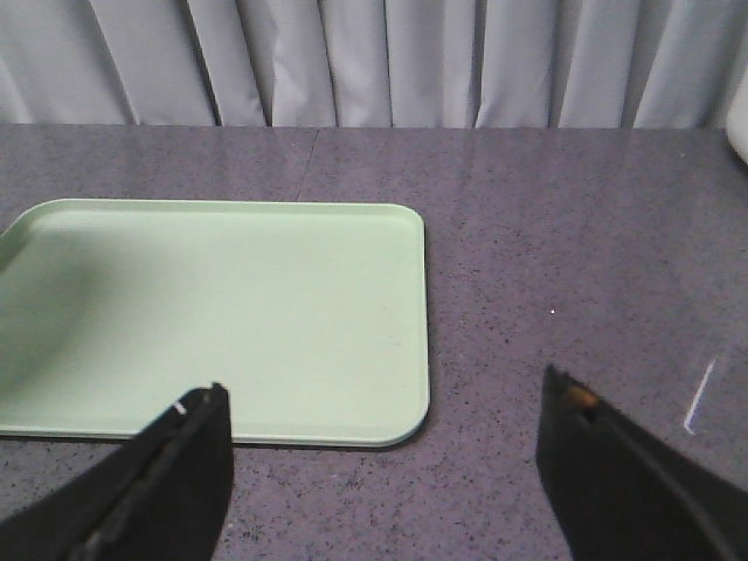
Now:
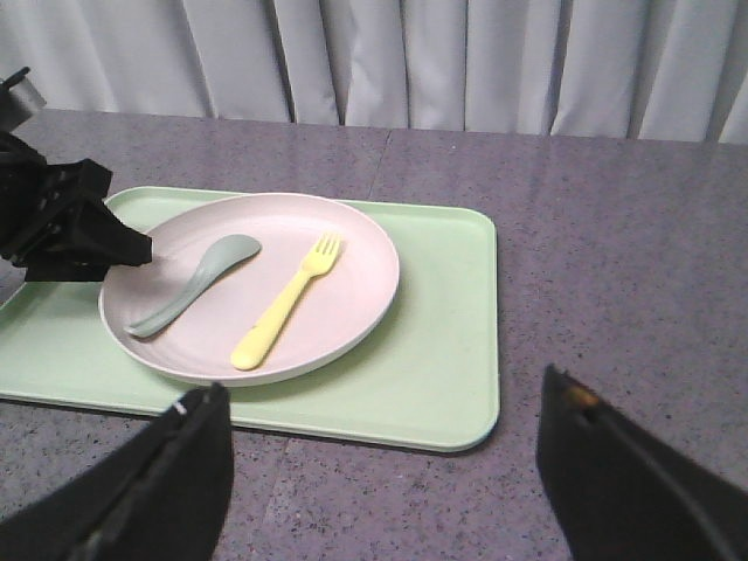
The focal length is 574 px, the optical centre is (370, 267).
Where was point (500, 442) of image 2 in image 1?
[432, 432]
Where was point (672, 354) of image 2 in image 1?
[593, 333]
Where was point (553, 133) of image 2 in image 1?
[477, 126]
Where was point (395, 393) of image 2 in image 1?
[328, 392]
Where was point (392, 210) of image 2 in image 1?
[321, 210]
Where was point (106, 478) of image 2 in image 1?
on the gripper
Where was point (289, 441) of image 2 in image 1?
hidden
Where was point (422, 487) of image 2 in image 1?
[356, 485]
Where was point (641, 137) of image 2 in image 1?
[560, 126]
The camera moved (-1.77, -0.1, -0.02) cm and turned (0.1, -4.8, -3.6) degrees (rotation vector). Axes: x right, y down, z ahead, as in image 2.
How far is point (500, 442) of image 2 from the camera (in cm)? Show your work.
Same point in image 1: (432, 432)
Lens distortion: small
Corrected for the turn = (432, 432) rotated by (-0.1, 4.8, 3.6) degrees = (471, 440)
Shift in x = 471 - 500 = -29 px
Pixels from centre = 471 - 370 = 101 px
Depth = (focal length * move right - pixels from centre * move ahead) / shift = (574 * (-1.77) - 101 * (-0.02)) / (-29) = (-1015.98 - (-2.02)) / (-29) = -1013.96 / (-29) = 35.0 cm
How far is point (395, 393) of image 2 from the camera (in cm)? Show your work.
Same point in image 1: (328, 392)
Lens distortion: small
Corrected for the turn = (328, 392) rotated by (-0.1, 4.8, 3.6) degrees = (368, 391)
Shift in x = 368 - 395 = -27 px
Pixels from centre = 368 - 370 = -2 px
Depth = (focal length * move right - pixels from centre * move ahead) / shift = (574 * (-1.77) - (-2) * (-0.02)) / (-27) = (-1015.98 - 0.04) / (-27) = -1016.02 / (-27) = 37.6 cm
